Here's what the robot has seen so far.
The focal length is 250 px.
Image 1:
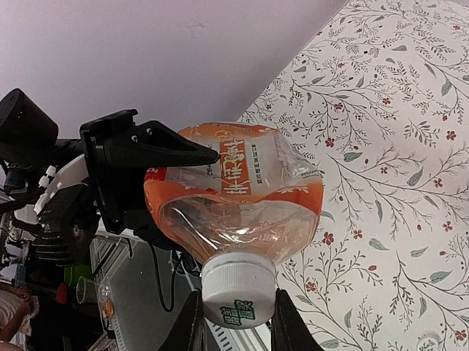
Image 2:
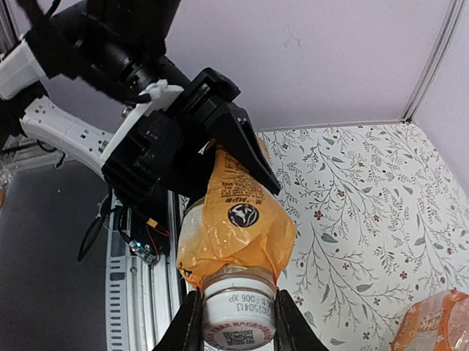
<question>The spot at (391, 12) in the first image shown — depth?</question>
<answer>402 millimetres</answer>
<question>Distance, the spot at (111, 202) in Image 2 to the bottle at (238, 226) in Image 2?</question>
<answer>429 millimetres</answer>
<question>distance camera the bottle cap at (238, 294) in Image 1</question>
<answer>78 millimetres</answer>
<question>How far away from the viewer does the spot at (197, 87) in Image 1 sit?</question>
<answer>547 millimetres</answer>
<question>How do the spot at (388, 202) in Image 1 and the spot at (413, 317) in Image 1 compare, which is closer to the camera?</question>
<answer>The spot at (413, 317) in Image 1</answer>
